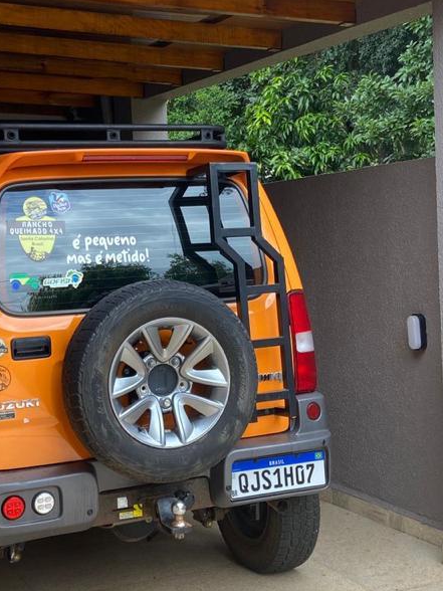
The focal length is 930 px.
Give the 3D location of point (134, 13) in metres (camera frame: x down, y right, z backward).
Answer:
(-1.64, -0.51, -5.36)

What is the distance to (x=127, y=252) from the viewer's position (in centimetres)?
377

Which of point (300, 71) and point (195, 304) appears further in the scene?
point (300, 71)

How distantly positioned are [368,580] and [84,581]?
4.41 feet

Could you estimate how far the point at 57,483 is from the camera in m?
3.44

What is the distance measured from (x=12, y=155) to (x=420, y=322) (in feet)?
7.94

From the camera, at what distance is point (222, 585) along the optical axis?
14.5 ft

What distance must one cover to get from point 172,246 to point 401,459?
6.90 feet

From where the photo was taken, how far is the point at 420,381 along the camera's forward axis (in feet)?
16.5

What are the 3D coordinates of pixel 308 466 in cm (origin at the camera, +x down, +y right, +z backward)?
(71, 36, -395)

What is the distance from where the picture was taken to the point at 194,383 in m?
3.58

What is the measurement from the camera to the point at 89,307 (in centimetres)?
366

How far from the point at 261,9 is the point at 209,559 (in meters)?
2.91

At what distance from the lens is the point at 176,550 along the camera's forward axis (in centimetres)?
490

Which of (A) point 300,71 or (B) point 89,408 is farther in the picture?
(A) point 300,71

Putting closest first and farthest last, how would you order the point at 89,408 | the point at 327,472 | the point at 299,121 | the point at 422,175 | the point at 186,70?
the point at 89,408, the point at 327,472, the point at 422,175, the point at 186,70, the point at 299,121

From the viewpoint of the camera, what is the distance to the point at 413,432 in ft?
16.8

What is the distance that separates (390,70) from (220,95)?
2.67m

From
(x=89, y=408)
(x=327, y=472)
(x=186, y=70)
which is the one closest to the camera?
(x=89, y=408)

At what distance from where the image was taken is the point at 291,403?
3.96 metres

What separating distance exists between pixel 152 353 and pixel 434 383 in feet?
6.59

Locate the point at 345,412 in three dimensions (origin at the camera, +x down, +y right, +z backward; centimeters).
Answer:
(70, 73, -568)

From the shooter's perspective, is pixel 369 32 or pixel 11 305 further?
pixel 369 32
